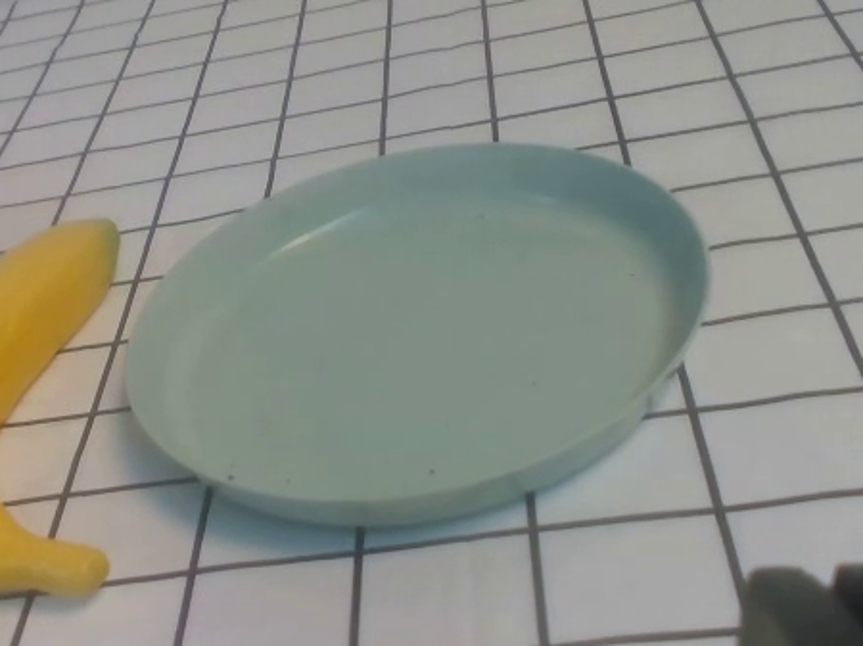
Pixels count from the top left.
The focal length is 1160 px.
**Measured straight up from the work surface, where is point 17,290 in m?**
0.033

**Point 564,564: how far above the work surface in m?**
0.000

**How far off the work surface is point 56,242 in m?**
0.029

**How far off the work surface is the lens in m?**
0.241

